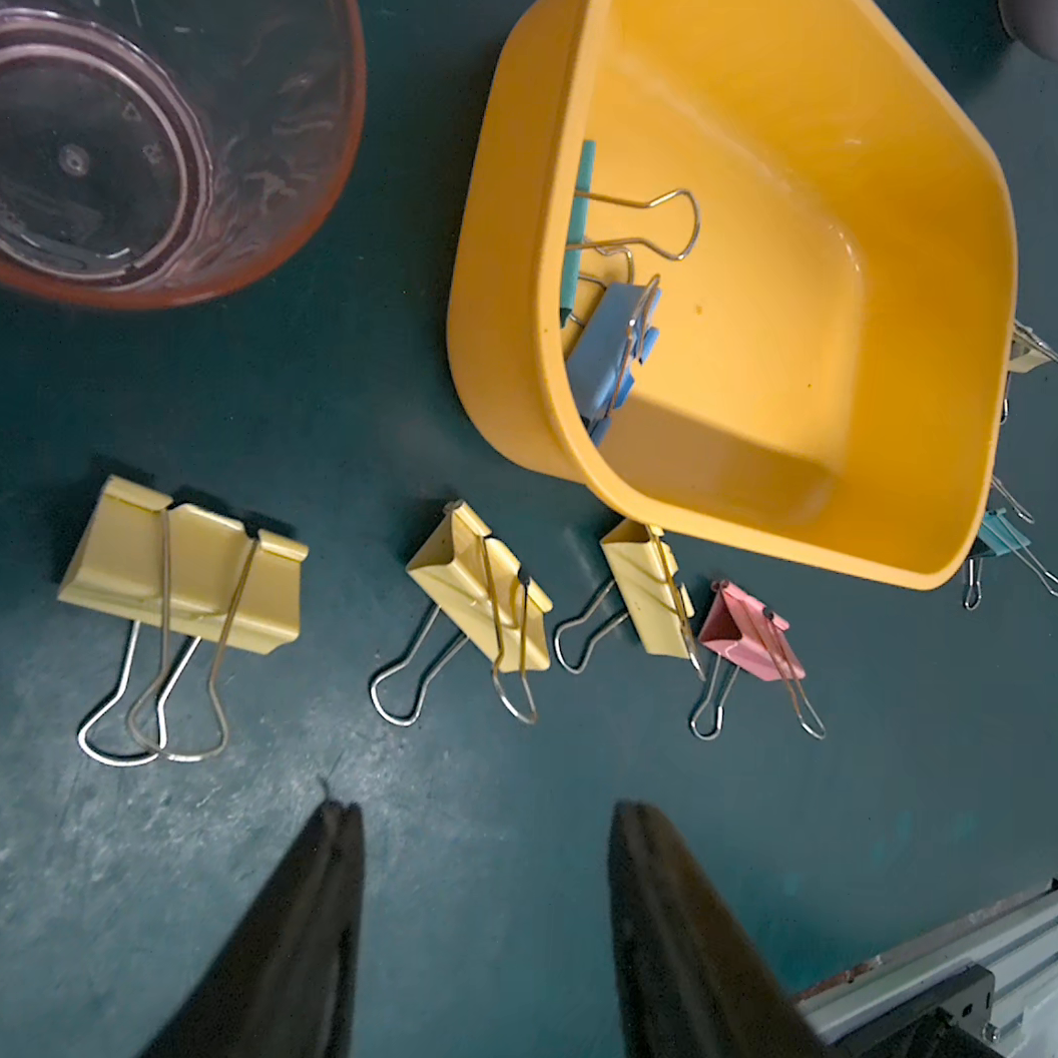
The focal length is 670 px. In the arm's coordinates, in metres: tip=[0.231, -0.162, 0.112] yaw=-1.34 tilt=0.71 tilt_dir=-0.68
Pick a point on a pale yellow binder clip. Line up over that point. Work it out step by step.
Pale yellow binder clip: pixel (155, 549)
Spot straight below the gripper: (267, 641)
Offset right in the picture ≈ -0.029 m
Offset up in the picture ≈ 0.028 m
Picture right, in the arm's axes = (cos(yaw), sin(yaw)) = (cos(-1.34), sin(-1.34)) = (0.229, -0.973)
Picture up, in the arm's axes = (-sin(yaw), cos(yaw)) = (0.973, 0.229)
Move = offset right × picture right + offset up × picture up = -0.029 × (0.229, -0.973) + 0.028 × (0.973, 0.229) = (0.021, 0.035) m
Target = tip + move = (0.231, -0.162) + (0.021, 0.035) = (0.252, -0.127) m
Distance to move = √(0.021² + 0.035²) = 0.041 m
Lined up before moving (within 0.02 m)? 0.041 ≥ 0.02, so no
